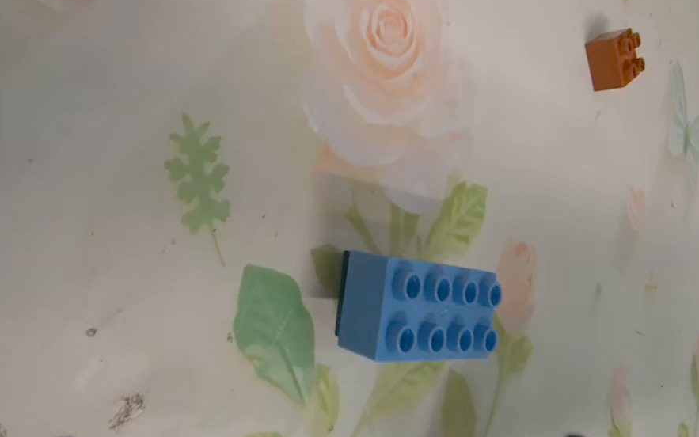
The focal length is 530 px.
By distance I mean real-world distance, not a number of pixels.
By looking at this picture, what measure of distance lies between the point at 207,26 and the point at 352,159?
0.256ft

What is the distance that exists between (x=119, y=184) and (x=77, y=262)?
0.024 m

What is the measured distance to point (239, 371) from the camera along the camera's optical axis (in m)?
0.187

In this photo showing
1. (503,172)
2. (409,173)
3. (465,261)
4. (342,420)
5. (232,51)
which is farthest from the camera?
(503,172)

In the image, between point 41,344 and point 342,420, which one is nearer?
point 41,344

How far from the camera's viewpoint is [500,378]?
0.298m

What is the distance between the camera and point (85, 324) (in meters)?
0.152

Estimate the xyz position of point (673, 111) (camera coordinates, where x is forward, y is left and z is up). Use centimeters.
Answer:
(48.2, -28.7, 9.2)

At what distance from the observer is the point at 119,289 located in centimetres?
15.8

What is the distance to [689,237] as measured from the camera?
509 mm

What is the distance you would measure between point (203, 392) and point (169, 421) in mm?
13

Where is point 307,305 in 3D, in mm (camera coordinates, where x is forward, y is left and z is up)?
(207, 17, -30)

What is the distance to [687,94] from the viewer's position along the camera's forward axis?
1.678 ft

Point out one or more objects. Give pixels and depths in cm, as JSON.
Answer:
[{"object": "orange-brown square plastic brick", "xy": [612, 59], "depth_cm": 36.1}]

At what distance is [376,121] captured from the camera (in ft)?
0.756

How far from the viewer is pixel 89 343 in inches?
6.01

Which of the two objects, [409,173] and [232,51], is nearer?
[232,51]

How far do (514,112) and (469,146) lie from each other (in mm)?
49
